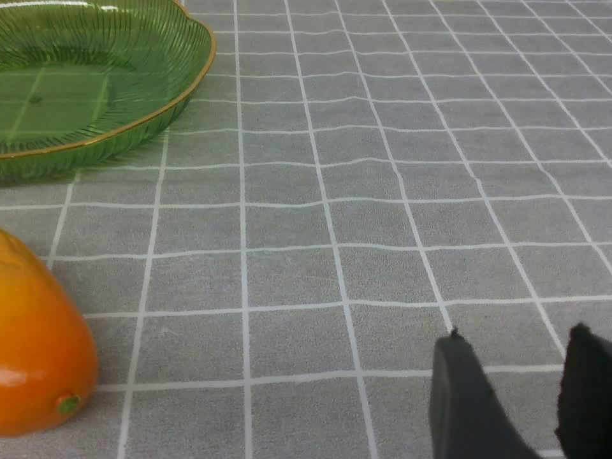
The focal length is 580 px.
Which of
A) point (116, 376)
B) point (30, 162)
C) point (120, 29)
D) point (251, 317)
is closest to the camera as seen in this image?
point (116, 376)

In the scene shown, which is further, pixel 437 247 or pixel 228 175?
pixel 228 175

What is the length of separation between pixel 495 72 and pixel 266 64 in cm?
19.7

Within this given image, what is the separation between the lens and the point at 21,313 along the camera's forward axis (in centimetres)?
20.0

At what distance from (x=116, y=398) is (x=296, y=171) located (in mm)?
184

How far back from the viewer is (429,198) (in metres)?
0.355

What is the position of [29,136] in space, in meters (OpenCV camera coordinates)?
(-0.180, -0.060, 0.376)

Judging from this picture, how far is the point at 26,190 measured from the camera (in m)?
0.334

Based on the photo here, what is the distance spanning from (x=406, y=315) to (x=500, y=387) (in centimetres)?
5.3

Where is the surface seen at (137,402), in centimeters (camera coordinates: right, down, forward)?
(-6.9, 7.0, 23.3)

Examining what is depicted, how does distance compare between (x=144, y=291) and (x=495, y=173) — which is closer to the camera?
(x=144, y=291)

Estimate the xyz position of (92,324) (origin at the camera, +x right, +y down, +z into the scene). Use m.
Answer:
(-0.098, 0.044, 0.262)

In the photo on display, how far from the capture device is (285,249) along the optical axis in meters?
0.310

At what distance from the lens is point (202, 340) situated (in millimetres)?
260

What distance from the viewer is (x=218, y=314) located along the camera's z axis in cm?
27.2

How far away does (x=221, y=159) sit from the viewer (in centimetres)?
37.2

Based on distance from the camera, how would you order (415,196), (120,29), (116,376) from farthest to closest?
(120,29)
(415,196)
(116,376)

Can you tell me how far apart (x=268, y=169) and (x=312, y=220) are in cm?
5.5

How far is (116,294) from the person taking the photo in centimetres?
27.7

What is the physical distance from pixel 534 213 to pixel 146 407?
0.248m

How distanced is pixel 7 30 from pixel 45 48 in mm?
33

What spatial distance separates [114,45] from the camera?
47.1 centimetres

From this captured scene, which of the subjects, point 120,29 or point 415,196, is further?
point 120,29
